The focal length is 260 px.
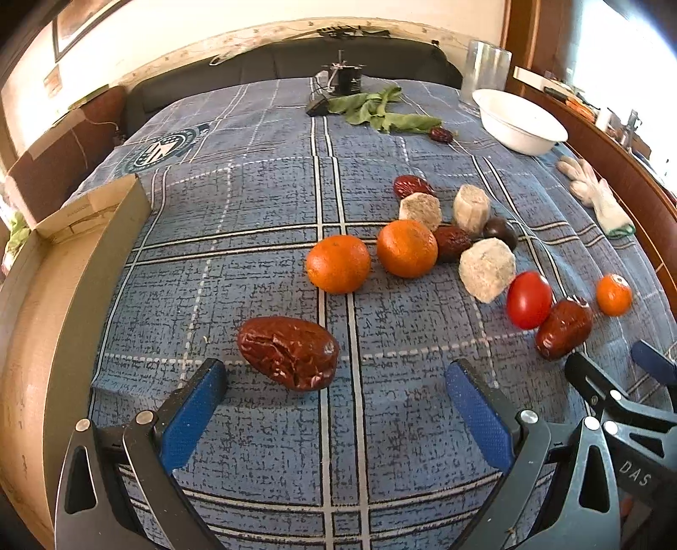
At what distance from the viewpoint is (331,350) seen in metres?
0.099

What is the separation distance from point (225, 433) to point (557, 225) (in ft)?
0.929

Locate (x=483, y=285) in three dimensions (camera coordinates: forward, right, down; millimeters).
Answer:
(121, 76, 0)

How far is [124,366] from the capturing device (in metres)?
0.107

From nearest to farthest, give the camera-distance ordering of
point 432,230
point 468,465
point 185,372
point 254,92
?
1. point 468,465
2. point 185,372
3. point 432,230
4. point 254,92

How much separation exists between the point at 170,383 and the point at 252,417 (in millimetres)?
48

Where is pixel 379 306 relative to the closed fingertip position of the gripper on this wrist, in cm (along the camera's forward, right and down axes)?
(0.1, 2.2, -2.4)

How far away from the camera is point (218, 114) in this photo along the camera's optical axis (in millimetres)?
330

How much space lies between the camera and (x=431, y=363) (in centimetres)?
11.3

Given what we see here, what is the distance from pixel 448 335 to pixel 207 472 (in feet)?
0.435

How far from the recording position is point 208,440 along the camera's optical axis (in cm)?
9.1

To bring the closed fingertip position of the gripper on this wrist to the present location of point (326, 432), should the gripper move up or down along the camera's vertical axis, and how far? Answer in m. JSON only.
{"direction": "down", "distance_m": 0.027}

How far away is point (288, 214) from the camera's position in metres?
0.171

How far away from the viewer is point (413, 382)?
0.108 metres

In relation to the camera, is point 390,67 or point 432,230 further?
point 390,67

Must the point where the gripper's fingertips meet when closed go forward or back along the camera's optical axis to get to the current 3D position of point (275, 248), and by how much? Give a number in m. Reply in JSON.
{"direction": "forward", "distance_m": 0.024}

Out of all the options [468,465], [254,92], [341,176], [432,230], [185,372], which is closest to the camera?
[468,465]

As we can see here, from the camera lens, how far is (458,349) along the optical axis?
117 mm

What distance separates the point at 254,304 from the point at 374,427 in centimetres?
8.5

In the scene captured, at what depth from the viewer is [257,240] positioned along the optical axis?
15.8 cm

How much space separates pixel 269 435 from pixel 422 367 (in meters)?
0.075

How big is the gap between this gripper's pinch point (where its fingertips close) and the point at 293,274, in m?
0.049

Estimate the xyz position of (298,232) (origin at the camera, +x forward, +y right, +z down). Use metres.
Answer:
(0.162, -0.025, -0.033)

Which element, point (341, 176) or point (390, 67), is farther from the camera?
point (390, 67)

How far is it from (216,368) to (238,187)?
5.69 inches

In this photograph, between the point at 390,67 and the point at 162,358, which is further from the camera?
the point at 390,67

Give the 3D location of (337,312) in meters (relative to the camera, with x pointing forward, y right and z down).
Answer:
(0.130, 0.000, 0.014)
